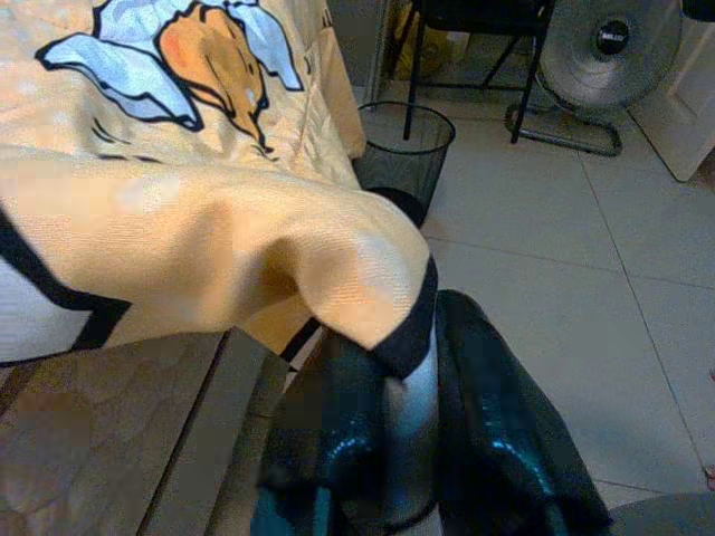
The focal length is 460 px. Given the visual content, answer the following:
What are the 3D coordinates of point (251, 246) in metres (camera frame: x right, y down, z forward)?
(-0.019, -0.004, 0.077)

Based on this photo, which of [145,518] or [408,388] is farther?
[145,518]

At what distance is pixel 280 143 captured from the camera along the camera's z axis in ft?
1.34

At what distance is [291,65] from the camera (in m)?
0.50

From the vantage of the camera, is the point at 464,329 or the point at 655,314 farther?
the point at 655,314

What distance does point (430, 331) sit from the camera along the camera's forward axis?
0.237 ft

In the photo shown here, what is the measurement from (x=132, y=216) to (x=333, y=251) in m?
0.04

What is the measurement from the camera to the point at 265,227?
0.248ft

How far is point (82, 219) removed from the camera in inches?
3.15

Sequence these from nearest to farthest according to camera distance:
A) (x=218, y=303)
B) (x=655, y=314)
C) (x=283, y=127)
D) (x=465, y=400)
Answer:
1. (x=465, y=400)
2. (x=218, y=303)
3. (x=283, y=127)
4. (x=655, y=314)

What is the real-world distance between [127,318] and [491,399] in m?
0.07

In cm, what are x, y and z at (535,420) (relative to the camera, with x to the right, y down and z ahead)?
(2.4, 2.1, 6.1)

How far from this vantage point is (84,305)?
87 mm

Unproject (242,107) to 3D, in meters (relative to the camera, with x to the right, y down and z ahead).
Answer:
(-0.102, -0.139, 0.390)

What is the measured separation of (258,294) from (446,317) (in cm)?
3.5

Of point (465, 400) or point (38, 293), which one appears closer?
point (465, 400)

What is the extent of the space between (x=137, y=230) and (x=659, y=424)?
1.03m

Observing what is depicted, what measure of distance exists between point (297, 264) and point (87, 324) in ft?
0.17

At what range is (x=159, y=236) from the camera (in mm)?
78

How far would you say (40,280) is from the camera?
8.2 cm

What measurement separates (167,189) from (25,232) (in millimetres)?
27

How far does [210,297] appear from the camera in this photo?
0.09 metres

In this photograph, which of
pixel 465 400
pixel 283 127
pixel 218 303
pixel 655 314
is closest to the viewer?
pixel 465 400
